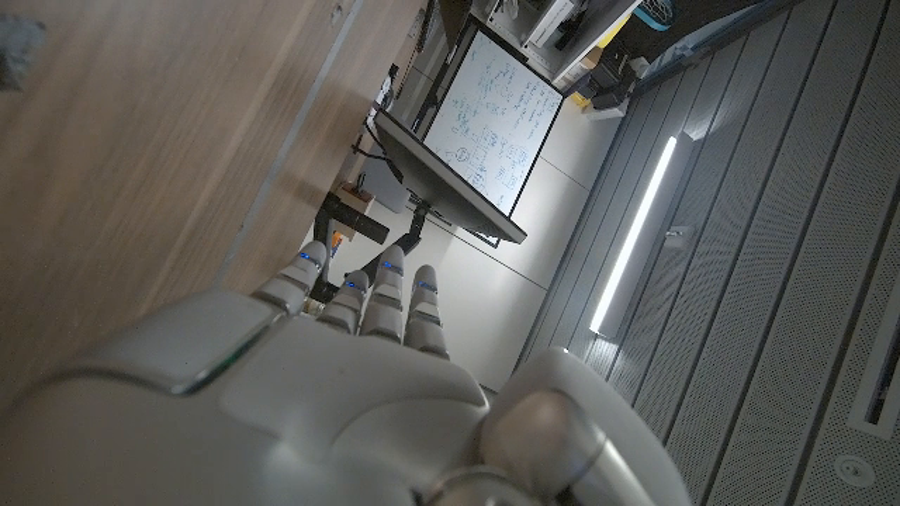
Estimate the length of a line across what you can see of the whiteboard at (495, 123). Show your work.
True size: about 76.6 cm
Opposite edges: (443, 98), (541, 145)
Size in pixels = sqrt((541 - 443)^2 + (145 - 98)^2) = 109 px
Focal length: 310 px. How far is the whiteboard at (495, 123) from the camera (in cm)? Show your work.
Distance from the camera = focal length * true size / size in pixels = 310 * 76.6 / 109 = 217.9 cm
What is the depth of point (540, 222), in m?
2.568
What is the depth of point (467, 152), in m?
2.144
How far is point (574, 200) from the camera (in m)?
2.632
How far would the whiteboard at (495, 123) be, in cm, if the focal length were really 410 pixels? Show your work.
Distance from the camera = focal length * true size / size in pixels = 410 * 76.6 / 109 = 288.1 cm
